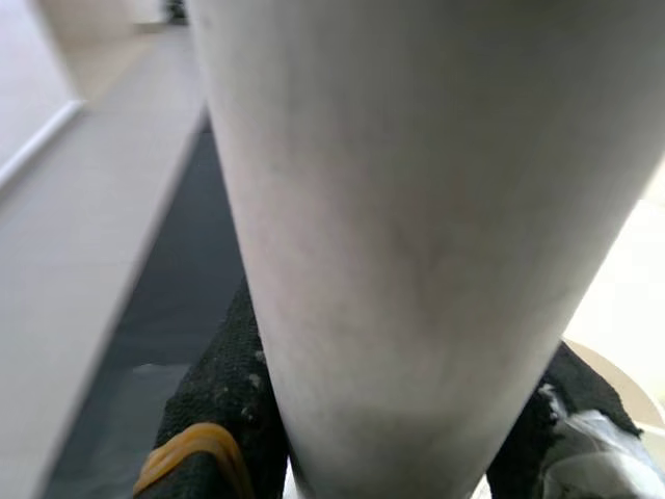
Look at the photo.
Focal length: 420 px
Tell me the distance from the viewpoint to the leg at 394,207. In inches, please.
1.5 in
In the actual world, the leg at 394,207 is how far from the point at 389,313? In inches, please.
0.5 in
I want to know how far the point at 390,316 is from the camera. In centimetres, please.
4.5 cm
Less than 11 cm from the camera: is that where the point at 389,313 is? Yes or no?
Yes
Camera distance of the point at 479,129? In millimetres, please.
35 mm
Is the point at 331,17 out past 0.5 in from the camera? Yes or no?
Yes
